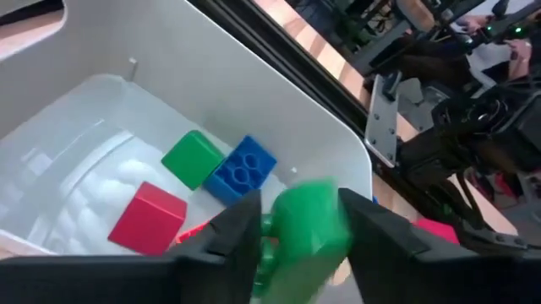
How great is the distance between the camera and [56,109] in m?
0.159

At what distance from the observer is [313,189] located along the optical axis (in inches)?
4.00

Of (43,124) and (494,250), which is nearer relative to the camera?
(43,124)

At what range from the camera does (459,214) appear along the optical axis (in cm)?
36.6

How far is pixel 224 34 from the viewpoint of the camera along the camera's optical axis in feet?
0.588

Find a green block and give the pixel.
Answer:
(306, 227)

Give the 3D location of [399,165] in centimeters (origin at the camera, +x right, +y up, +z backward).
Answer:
(15.8, -1.3, -34.2)

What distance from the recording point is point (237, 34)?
0.965ft

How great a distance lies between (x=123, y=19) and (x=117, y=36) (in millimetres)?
13

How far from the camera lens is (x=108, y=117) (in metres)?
0.175

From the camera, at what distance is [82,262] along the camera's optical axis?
0.117 feet

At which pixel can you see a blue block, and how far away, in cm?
[243, 169], 19.4 cm

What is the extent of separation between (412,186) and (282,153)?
21.0cm

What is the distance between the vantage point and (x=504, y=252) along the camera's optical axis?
1.151 ft

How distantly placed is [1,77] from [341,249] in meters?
0.160

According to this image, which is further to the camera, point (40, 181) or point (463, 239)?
point (463, 239)

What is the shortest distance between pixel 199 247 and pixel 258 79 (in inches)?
5.92

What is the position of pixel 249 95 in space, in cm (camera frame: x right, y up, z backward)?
(-1.7, 4.4, -20.2)

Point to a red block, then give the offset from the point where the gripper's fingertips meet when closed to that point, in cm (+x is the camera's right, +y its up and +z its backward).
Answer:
(149, 217), offset (-7.8, -1.5, -3.9)

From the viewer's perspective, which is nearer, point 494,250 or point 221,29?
point 221,29
